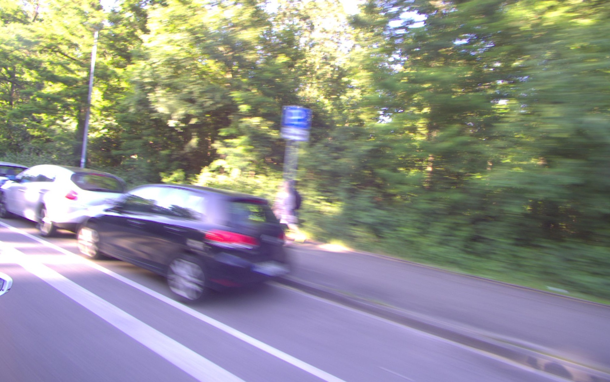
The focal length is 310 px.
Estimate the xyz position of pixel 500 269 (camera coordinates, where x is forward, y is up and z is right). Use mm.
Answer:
(7324, -1561, 4539)

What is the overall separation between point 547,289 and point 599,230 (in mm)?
2265

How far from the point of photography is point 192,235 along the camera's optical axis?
4033 mm

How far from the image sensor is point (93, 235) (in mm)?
5249

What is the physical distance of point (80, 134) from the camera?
64.1 ft

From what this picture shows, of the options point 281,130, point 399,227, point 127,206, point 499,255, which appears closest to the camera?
point 127,206

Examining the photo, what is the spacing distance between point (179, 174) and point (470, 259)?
13.0 m

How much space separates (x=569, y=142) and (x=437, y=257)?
4162 millimetres

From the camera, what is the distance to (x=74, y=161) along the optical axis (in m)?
19.7

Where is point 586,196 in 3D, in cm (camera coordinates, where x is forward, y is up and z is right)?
(746, 7, 665)

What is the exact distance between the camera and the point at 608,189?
6961mm

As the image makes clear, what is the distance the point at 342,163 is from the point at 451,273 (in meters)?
5.45

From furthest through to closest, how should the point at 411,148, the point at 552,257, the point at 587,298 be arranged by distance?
the point at 411,148 > the point at 552,257 > the point at 587,298

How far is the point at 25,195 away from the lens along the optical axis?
7168 millimetres

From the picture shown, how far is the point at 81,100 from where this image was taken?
16787mm

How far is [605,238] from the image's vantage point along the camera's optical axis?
718cm

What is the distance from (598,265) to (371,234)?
512 centimetres

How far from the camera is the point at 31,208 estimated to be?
690 centimetres

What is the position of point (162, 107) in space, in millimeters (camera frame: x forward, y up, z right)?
(12792, 3614, -5879)

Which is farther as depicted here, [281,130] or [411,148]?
[281,130]

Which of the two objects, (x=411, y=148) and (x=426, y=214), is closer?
(x=426, y=214)

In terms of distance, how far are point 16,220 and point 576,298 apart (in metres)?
12.9
